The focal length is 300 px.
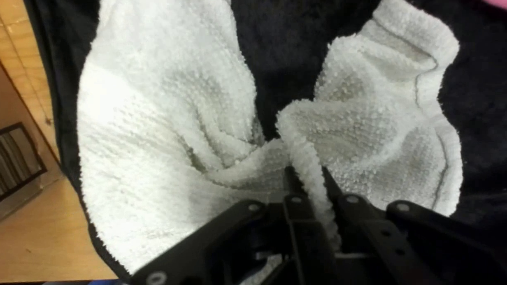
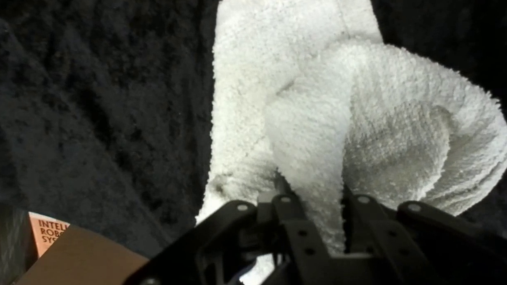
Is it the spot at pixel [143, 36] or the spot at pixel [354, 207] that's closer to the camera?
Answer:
The spot at pixel [354, 207] is nearer.
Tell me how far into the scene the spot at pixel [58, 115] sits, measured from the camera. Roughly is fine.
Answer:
19 cm, roughly.
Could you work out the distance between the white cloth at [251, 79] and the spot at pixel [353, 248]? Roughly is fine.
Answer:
Estimated: 9 cm.
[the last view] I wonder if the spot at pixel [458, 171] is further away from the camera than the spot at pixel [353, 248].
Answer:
Yes
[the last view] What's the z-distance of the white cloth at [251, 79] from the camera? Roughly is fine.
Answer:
Looks like 15 cm.
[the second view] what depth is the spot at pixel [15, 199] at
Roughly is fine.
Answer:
23 cm, roughly.
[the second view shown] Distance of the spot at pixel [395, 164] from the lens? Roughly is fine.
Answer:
Approximately 14 cm.
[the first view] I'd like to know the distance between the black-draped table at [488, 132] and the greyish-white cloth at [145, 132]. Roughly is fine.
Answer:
It's about 19 cm.
